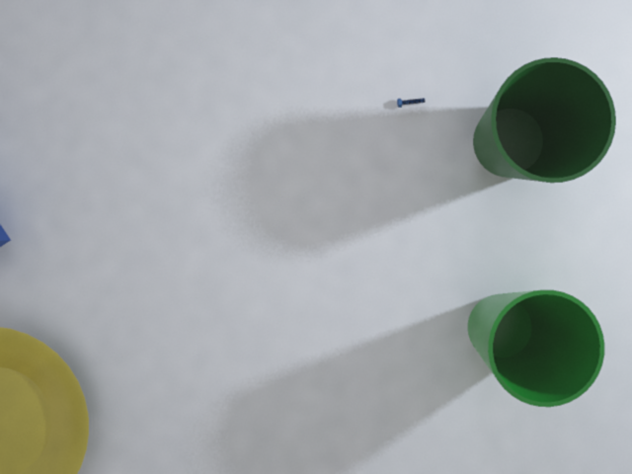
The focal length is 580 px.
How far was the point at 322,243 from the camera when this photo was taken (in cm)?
45.3

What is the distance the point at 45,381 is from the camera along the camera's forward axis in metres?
0.441

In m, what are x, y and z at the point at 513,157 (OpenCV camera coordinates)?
(0.153, -0.061, 0.451)

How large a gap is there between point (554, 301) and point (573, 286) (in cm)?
7.7

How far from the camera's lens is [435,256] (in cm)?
45.4

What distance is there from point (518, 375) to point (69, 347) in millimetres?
336

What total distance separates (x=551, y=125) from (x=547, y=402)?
202 mm

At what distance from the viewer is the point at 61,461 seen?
43.8cm

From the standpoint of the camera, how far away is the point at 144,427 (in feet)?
1.479

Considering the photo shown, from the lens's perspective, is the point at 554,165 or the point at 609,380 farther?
the point at 609,380

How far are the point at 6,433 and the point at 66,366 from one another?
0.074 m

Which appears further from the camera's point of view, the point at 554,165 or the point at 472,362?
the point at 472,362

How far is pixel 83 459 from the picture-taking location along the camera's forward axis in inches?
17.11

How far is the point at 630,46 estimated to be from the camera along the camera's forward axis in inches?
17.97

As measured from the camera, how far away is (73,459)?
17.15 inches

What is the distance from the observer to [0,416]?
44.5 centimetres

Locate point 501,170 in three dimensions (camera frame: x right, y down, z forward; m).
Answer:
(0.130, -0.047, 0.411)

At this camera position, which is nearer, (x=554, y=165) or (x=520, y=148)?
(x=554, y=165)

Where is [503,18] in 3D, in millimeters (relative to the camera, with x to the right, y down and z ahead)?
(146, -171, 455)

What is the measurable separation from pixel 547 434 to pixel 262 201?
0.287 metres

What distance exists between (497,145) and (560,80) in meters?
0.072
